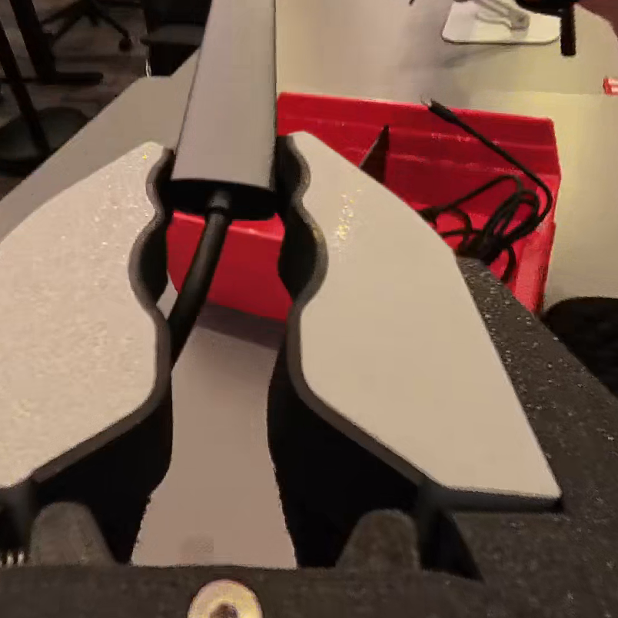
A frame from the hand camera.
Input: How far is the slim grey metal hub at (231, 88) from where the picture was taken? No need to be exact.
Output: ~0.13 meters.
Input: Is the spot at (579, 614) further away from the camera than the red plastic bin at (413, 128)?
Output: No.
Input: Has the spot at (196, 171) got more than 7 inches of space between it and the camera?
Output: No.
